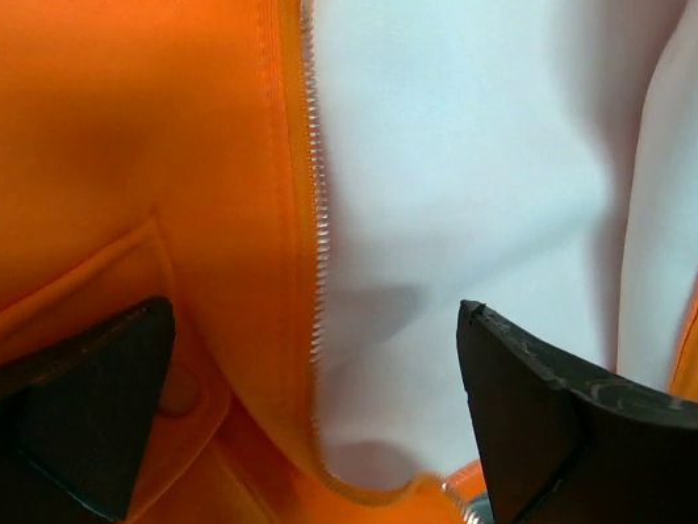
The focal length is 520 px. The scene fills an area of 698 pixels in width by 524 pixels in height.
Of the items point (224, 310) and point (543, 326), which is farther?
point (543, 326)

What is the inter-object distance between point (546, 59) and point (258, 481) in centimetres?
17.4

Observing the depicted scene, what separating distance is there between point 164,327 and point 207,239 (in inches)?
1.13

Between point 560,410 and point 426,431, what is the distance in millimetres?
162

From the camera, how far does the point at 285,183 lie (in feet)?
0.451

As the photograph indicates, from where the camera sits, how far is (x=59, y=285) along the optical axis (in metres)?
0.120

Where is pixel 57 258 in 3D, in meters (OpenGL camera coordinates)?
(-0.070, 0.001, -0.121)

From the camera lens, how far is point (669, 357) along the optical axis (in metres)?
0.220

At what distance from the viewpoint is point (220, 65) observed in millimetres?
126

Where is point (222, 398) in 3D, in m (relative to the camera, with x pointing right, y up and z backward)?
(-0.037, -0.040, -0.152)

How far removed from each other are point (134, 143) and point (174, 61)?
0.87 inches

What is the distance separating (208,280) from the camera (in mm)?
140

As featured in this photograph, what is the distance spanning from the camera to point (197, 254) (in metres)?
0.137

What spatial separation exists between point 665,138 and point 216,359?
0.584 ft

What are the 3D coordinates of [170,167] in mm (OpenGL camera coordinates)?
(-46, 24, -130)

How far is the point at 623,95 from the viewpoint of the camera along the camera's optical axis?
199 mm

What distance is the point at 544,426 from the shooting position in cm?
8.9

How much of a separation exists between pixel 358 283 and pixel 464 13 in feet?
0.324

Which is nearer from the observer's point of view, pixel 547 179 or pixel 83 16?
pixel 83 16

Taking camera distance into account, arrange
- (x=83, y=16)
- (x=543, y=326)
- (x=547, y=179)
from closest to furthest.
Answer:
(x=83, y=16), (x=547, y=179), (x=543, y=326)

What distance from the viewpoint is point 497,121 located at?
0.186 meters

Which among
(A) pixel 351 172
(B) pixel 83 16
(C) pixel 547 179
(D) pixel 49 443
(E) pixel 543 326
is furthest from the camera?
(E) pixel 543 326

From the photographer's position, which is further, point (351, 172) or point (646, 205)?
point (646, 205)
